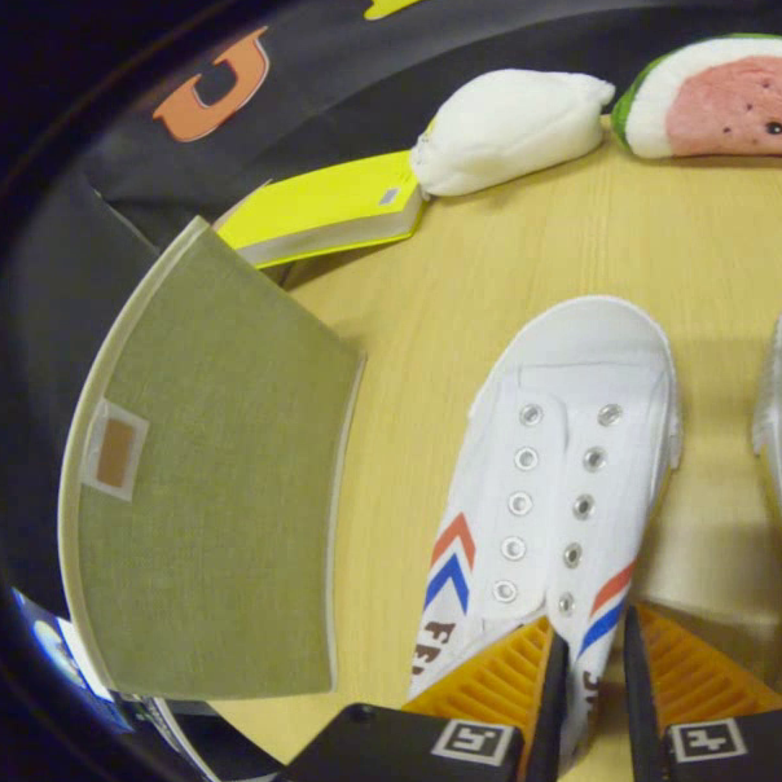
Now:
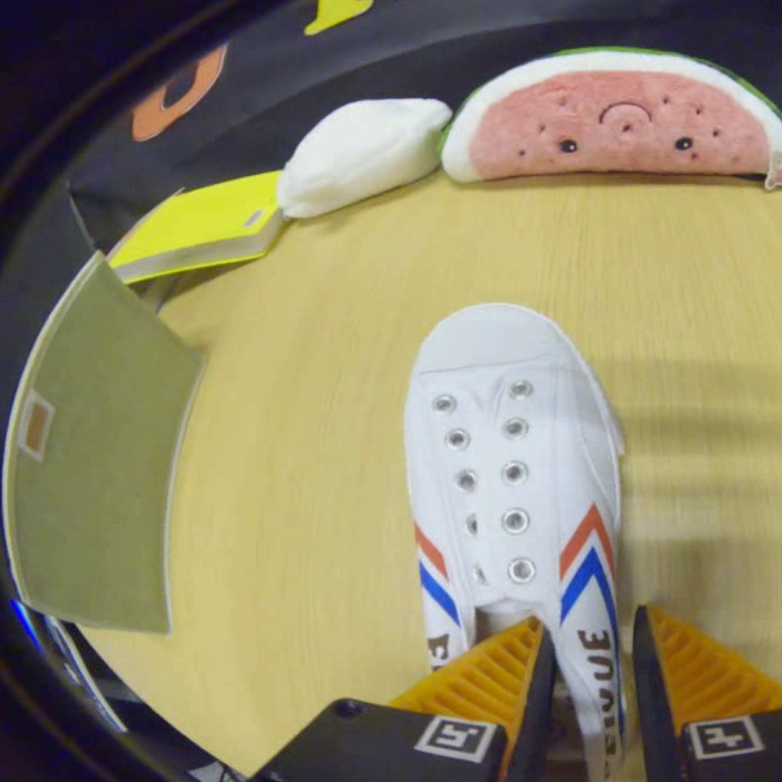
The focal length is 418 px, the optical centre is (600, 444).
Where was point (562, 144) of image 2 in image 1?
[768, 125]
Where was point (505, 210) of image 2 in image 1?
[719, 189]
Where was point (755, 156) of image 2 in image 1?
out of view
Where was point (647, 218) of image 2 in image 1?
out of view
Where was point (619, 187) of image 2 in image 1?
out of view
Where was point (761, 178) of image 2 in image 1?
out of view
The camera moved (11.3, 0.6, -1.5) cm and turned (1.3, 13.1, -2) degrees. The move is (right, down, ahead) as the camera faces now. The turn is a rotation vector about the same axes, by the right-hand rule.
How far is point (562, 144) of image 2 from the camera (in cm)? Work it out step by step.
Match in image 1: (768, 125)
Lens distortion: too large to triangulate
Estimated depth: about 23.7 cm
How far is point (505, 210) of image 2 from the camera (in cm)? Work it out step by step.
Match in image 1: (719, 189)
Lens distortion: too large to triangulate
Estimated depth: about 27.7 cm
